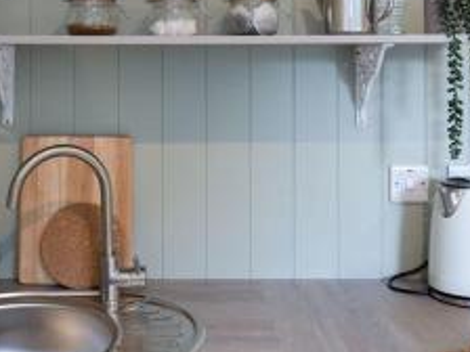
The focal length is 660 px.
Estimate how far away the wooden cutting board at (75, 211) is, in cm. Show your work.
Edge pixels: (75, 134), (76, 289)
Real span ≈ 36.8 cm
Span in pixels = √((76 - 75)² + (289 - 134)²) = 155 px
Depth = focal length · real span / span in pixels = 660 · 36.8 / 155 = 156.7 cm
